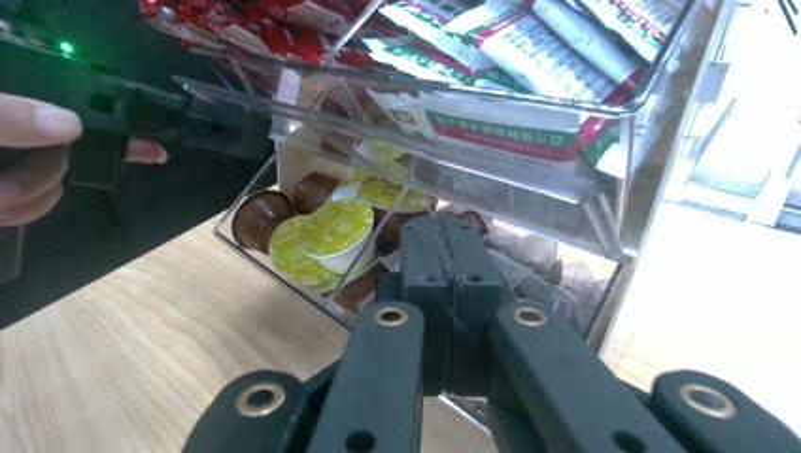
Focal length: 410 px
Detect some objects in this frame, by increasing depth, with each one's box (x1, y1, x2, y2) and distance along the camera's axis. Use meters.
1. white green snack packet: [527, 0, 646, 89]; 0.142 m
2. white green snack packet: [418, 92, 580, 174]; 0.143 m
3. white green snack packet: [446, 4, 616, 102]; 0.146 m
4. clear plastic organizer: [179, 0, 735, 262]; 0.151 m
5. white green snack packet: [366, 89, 433, 138]; 0.173 m
6. white green snack packet: [363, 38, 529, 92]; 0.176 m
7. red snack packet: [287, 25, 376, 68]; 0.185 m
8. red snack packet: [257, 17, 297, 57]; 0.188 m
9. brown coffee capsule: [550, 259, 563, 285]; 0.244 m
10. brown coffee capsule: [334, 262, 387, 315]; 0.262 m
11. brown coffee capsule: [374, 208, 427, 243]; 0.266 m
12. brown coffee capsule: [232, 191, 295, 253]; 0.307 m
13. brown coffee capsule: [291, 172, 340, 215]; 0.326 m
14. clear plastic organizer: [215, 145, 620, 336]; 0.337 m

